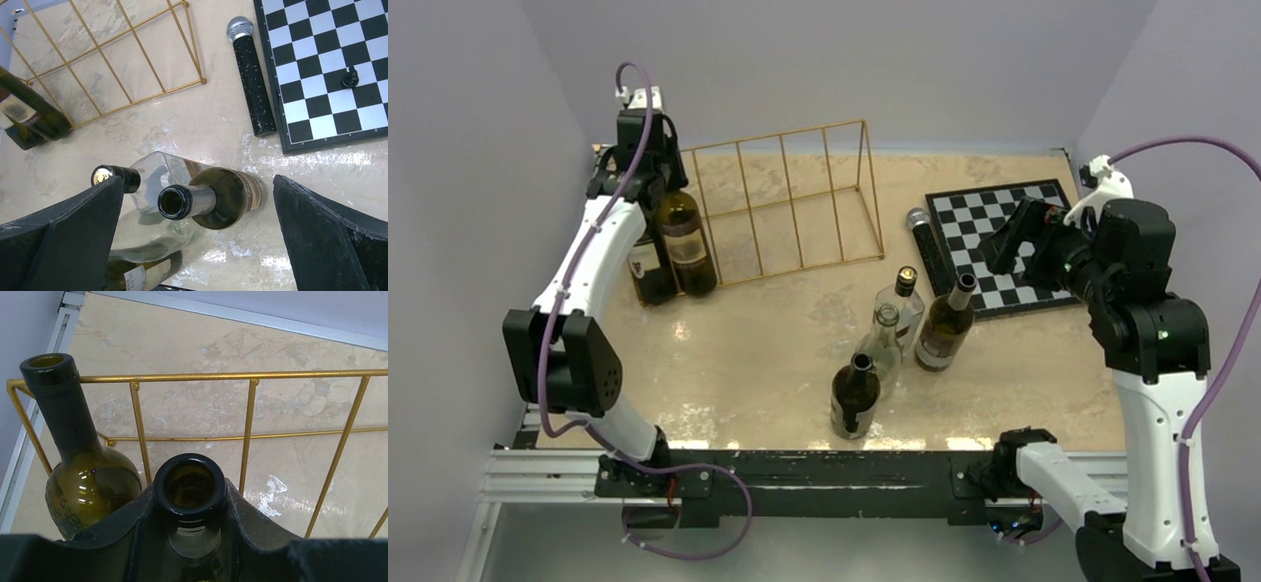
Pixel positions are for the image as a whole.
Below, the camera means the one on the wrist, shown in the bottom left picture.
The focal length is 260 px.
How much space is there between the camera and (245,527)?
7.7 centimetres

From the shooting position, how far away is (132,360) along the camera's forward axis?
0.41 metres

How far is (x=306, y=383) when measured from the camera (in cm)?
40.0

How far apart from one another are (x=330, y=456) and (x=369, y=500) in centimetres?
8.3

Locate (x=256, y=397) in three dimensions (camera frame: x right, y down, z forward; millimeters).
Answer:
(97, -60, 396)

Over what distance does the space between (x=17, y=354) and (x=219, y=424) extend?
323 mm

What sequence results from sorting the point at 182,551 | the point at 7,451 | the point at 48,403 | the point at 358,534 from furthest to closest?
the point at 7,451
the point at 358,534
the point at 48,403
the point at 182,551

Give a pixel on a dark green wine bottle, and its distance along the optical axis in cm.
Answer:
(190,482), 12.9 cm

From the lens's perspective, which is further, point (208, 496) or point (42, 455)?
point (42, 455)

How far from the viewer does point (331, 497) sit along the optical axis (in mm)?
367

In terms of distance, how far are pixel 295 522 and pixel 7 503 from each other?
415mm

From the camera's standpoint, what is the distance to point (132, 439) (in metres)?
0.38

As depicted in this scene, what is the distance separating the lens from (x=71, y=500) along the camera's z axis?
0.643ft

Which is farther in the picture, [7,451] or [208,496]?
[7,451]

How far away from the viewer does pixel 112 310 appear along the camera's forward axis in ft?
1.41

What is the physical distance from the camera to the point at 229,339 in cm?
41.6

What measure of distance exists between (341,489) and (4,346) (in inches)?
20.70

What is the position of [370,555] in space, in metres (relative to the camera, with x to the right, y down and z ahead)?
(0.022, 0.015, 0.031)
